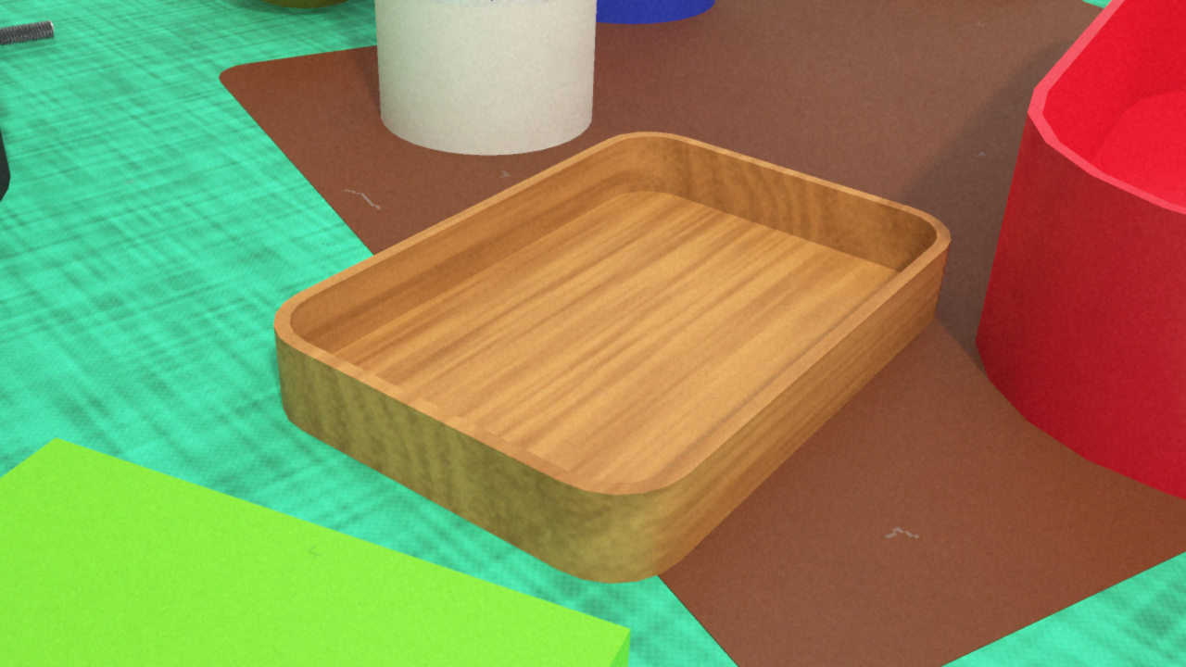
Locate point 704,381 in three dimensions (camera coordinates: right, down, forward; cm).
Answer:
(2.1, 0.9, 24.2)

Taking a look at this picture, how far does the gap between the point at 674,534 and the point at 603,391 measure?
46 mm

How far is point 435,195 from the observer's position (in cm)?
31.5

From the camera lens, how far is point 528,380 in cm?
24.0

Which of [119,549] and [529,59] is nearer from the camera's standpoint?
[119,549]

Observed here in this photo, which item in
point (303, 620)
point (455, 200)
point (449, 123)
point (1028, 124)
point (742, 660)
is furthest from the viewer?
point (449, 123)

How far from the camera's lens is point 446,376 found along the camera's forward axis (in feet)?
0.788

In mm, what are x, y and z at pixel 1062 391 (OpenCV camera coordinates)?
(85, 11, 231)

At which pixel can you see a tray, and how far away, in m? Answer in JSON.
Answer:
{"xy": [611, 345], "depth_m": 0.252}

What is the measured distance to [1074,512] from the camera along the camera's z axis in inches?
8.55

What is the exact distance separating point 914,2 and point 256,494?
1.136 feet

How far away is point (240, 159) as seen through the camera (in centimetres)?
32.9

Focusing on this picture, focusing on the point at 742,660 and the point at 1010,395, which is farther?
the point at 1010,395

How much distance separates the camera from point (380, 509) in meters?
0.212

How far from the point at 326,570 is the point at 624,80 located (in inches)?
10.90

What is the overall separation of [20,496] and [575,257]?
15.6 cm

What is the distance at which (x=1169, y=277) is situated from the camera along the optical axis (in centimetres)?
20.8

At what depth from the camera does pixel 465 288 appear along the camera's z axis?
269mm
